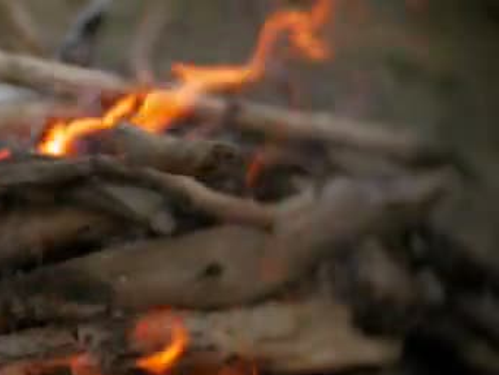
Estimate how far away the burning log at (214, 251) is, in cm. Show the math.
Edge pixels: (32, 299), (444, 176)
Physical span: about 21.1 cm
Span in pixels = sqrt((444 - 32)^2 + (299 - 176)^2) = 430 px
Focal length: about 3070 px
Distance from the camera = focal length * physical span / span in pixels = 3070 * 21.1 / 430 = 150.6 cm
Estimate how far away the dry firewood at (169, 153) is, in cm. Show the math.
Edge pixels: (96, 136), (241, 163)
Physical span: about 7.0 cm
Span in pixels = sqrt((241 - 96)^2 + (163 - 136)^2) = 147 px
Distance from the camera = focal length * physical span / span in pixels = 3070 * 7.0 / 147 = 146.2 cm
